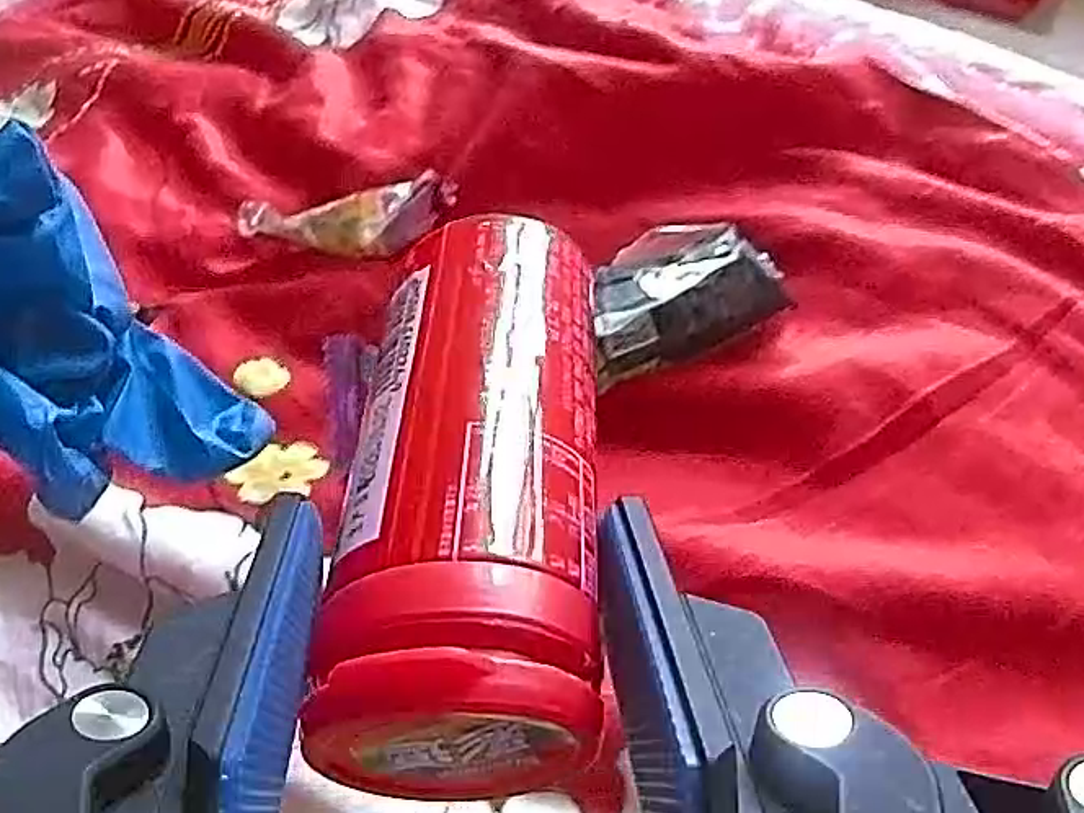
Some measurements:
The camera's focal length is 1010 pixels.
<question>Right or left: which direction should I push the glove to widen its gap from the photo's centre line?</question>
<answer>left</answer>
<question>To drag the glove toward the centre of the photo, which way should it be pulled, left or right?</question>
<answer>right</answer>
